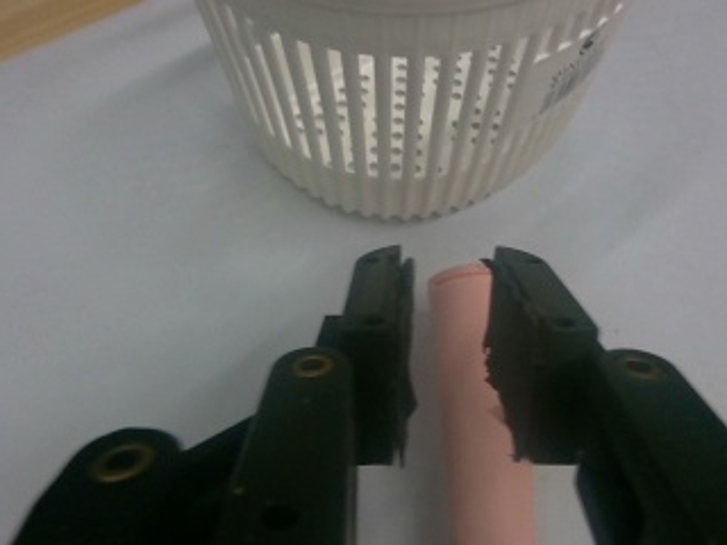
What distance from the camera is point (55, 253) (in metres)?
0.194

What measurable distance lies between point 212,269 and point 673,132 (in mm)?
204

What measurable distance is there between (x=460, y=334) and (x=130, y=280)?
12.4 centimetres

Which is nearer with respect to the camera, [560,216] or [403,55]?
[403,55]

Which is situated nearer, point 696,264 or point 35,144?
point 696,264

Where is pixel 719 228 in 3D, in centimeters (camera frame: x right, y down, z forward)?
(14.2, -1.8, 18.6)

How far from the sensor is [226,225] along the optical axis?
0.196 meters

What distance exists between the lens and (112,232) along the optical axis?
19.7 centimetres

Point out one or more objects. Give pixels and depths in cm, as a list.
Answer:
- basket [410, 116]: 13.5 cm

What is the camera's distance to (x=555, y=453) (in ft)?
0.264

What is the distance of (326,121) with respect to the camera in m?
0.147

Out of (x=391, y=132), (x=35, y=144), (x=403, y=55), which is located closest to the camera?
(x=403, y=55)

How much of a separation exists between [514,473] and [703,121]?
187 millimetres

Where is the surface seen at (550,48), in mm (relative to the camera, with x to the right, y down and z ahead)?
(50, -60, 128)

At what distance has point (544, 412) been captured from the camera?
0.078m

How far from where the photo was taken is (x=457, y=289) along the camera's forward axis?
14.0cm

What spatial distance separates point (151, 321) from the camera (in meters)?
0.179

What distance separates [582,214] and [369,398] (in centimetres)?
14.7
